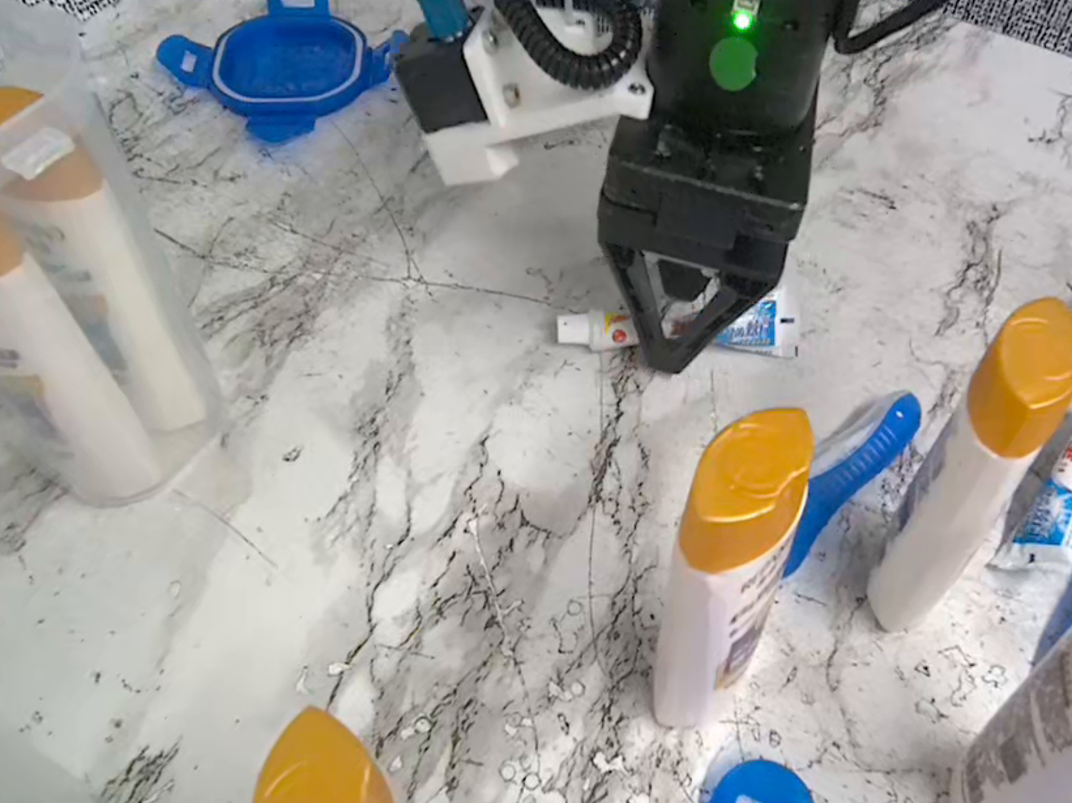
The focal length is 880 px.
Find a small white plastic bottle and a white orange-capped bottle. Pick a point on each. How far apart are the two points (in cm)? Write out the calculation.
Small white plastic bottle: pixel (1019, 397), depth ≈ 21.8 cm
White orange-capped bottle: pixel (748, 478), depth ≈ 19.9 cm
Gap across the image ≈ 7.3 cm
Depth gap = 21.8 - 19.9 = 1.9 cm
Straight-line distance = sqrt(gap across the image^2 + depth gap^2) = sqrt(7.3^2 + 1.9^2) = 7.5 cm
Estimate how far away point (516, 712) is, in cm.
28.6
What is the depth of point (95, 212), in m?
0.244
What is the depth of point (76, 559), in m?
0.302
